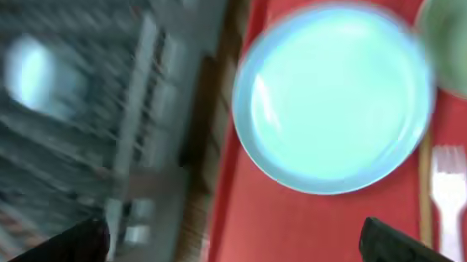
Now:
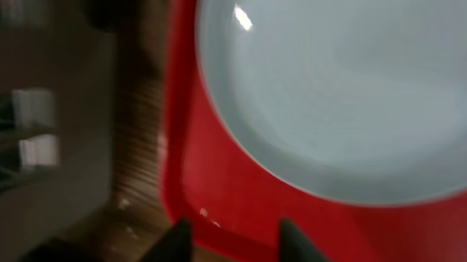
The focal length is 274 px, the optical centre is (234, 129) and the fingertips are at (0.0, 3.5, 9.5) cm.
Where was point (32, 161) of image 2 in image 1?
[132, 239]
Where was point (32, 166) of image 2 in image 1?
[133, 242]
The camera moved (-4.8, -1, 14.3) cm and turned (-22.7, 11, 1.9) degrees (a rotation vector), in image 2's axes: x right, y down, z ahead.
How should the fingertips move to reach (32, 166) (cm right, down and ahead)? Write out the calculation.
Same point in image 1: (133, 242)
Lens distortion: small
With the camera's turn undone = (133, 242) rotated by (22.7, -11, -1.9) degrees = (81, 136)
Disparity in x = 81 - 32 = 49 px
Pixels from centre = 81 - 234 = -153 px
Depth = (focal length · move right - pixels from centre · move ahead) / disparity = (274 · (-4.8) - (-153) · 14.3) / 49 = (-1315.2 - (-2187.9)) / 49 = 872.7 / 49 = 17.8 cm
Right of the camera ≈ -13.3 cm
Down from the camera ≈ 2.5 cm
Offset = (right, down, depth) - fingertips = (-13.3, 2.5, 17.8) - (0.0, 3.5, 9.5) = (-13.3, -1.0, 8.3) cm
Is that point where the fingertips would close? no
